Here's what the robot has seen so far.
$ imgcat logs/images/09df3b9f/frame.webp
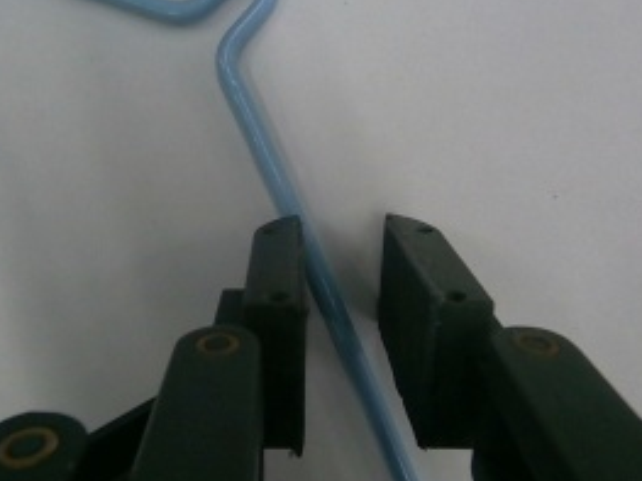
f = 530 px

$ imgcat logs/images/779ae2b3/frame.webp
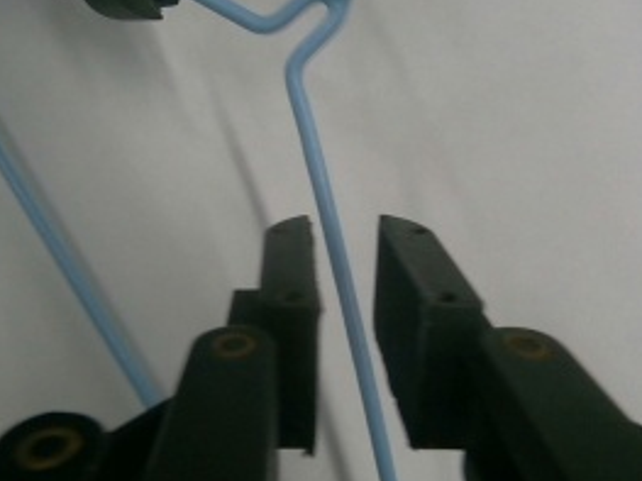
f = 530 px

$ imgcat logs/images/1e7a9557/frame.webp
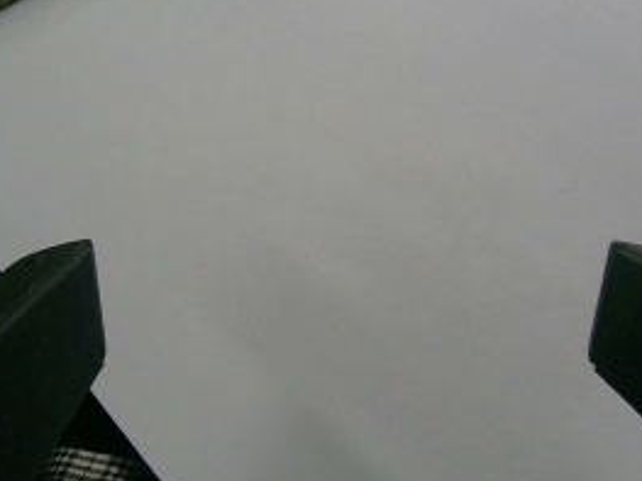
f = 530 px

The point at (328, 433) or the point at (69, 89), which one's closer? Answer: The point at (328, 433).
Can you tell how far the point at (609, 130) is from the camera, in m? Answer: Roughly 0.260 m.
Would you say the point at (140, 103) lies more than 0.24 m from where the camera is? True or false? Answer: True
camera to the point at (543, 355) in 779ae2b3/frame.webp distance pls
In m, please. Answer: About 0.072 m.
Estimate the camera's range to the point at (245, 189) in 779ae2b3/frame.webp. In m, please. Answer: About 0.185 m from the camera.
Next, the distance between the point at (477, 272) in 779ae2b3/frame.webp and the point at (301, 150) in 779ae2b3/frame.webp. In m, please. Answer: ~0.075 m
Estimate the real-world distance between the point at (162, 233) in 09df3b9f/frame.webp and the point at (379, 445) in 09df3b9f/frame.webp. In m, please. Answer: I get 0.066 m.
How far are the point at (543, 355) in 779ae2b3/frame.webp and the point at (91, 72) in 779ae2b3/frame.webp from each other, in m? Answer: Somewhere around 0.177 m.
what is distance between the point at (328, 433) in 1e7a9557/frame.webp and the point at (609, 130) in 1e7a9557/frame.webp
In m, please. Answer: I'd say 0.194 m.
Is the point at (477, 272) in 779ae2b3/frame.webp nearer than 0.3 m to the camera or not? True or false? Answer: True
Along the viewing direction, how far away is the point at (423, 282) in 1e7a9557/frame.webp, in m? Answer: Roughly 0.226 m from the viewpoint.
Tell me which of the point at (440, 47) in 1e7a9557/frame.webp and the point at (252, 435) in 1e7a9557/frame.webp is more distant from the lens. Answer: The point at (440, 47) in 1e7a9557/frame.webp is deeper.
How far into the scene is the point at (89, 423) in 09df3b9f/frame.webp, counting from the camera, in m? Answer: The camera is 0.113 m from the point at (89, 423) in 09df3b9f/frame.webp.
